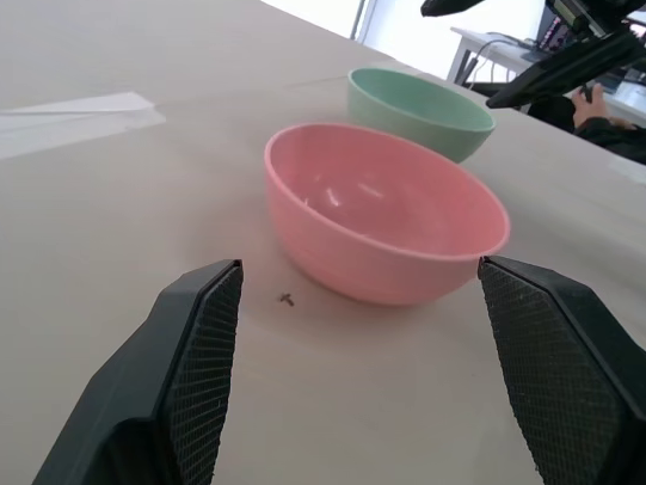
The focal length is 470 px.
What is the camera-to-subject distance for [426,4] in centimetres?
29.4

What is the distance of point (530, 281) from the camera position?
0.083 m

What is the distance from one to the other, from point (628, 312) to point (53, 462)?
386mm

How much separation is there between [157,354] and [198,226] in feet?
0.733

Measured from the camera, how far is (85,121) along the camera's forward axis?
0.361 meters

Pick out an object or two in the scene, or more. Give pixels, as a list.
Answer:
- green bowl (418,112)

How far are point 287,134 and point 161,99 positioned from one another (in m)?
0.201

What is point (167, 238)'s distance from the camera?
0.270 m

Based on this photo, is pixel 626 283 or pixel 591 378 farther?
pixel 626 283

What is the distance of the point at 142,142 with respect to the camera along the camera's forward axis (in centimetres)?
35.5

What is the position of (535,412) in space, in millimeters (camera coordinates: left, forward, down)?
(-36, 79, 29)

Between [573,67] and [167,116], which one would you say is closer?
[573,67]

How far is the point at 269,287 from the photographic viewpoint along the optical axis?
0.839 ft

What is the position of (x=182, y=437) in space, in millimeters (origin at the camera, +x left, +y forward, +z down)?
(19, 64, 27)

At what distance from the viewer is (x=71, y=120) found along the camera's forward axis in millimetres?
358

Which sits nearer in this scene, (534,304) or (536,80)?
(534,304)

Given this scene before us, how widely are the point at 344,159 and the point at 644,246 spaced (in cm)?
33.2

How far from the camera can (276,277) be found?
0.862ft
